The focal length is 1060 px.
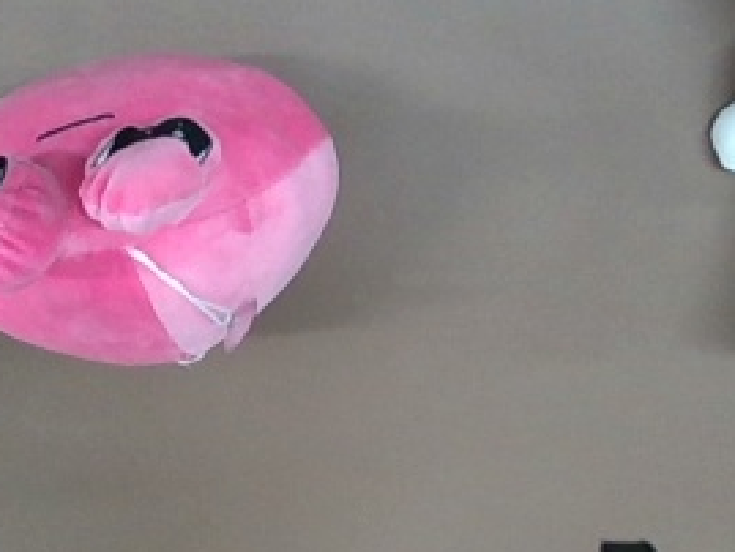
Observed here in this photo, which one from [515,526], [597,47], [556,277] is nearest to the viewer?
[597,47]

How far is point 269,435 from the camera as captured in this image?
62.0cm

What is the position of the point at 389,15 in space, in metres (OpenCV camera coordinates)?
(0.012, -0.139, 0.553)

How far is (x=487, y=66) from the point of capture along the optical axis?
1.843ft

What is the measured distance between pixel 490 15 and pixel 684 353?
22.4cm

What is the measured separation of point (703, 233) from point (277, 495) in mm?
287

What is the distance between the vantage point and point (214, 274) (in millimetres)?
453

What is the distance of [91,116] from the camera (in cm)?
43.7

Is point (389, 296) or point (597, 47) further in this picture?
point (389, 296)

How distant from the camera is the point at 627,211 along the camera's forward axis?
1.925ft

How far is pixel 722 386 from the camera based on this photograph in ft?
2.028

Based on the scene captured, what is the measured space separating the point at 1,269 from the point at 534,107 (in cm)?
30.3

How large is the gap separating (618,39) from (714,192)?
10.2 cm

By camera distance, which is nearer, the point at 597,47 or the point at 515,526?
the point at 597,47

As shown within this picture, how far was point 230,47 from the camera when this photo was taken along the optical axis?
1.823 feet

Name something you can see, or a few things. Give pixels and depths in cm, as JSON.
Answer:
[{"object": "pink toy", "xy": [135, 209], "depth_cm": 38.4}]

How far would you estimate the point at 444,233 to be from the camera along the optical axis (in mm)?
588

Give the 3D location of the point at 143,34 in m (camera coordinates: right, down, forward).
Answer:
(-0.119, -0.129, 0.553)
